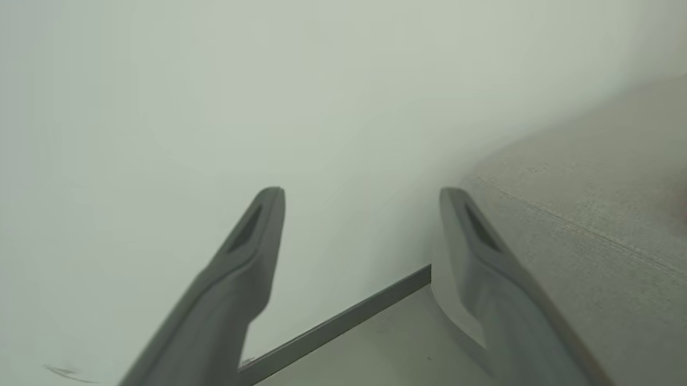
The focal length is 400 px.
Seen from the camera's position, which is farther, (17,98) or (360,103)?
(360,103)

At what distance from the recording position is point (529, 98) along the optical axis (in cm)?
68.6

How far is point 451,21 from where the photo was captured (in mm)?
513

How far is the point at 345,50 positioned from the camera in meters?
0.449

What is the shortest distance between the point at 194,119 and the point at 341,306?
1.277 feet

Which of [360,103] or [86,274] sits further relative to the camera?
[360,103]

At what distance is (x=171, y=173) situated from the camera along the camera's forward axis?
411mm

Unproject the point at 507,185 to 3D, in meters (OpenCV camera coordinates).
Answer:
(0.189, -0.007, 0.442)

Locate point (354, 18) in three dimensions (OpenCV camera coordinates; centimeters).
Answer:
(1.3, -20.4, 43.7)

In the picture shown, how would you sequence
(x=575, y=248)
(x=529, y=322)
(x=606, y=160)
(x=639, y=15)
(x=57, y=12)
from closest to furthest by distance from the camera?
(x=529, y=322) < (x=57, y=12) < (x=575, y=248) < (x=606, y=160) < (x=639, y=15)

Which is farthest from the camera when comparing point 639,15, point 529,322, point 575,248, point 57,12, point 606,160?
point 639,15

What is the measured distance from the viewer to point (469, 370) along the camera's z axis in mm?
609

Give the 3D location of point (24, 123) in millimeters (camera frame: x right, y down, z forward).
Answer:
(-265, -57, 327)

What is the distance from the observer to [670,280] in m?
0.312

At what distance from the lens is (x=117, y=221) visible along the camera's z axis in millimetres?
404

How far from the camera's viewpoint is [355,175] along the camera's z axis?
1.787 ft

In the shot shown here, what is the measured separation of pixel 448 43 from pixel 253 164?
1.041 ft

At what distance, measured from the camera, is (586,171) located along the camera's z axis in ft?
1.358

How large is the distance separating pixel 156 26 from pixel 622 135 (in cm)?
54.8

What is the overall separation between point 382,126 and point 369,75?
0.078 meters

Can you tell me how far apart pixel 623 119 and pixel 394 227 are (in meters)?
0.372

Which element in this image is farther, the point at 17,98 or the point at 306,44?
the point at 306,44

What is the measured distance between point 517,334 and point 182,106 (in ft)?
1.267
